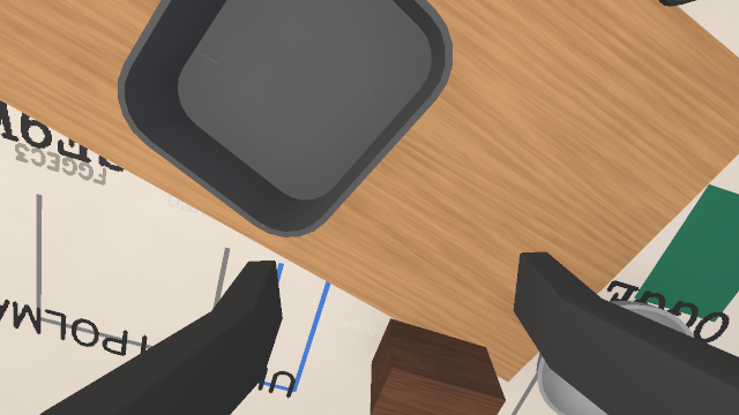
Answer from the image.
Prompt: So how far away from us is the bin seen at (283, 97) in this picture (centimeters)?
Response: 23.0 cm.

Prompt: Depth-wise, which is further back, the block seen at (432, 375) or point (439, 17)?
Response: The block seen at (432, 375).

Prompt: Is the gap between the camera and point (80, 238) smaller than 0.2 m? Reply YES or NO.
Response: NO.

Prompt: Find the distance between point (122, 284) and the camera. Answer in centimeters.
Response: 28.4 cm.

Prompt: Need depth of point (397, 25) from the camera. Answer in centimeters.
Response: 21.5 cm.

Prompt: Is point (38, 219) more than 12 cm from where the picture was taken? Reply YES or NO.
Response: YES.

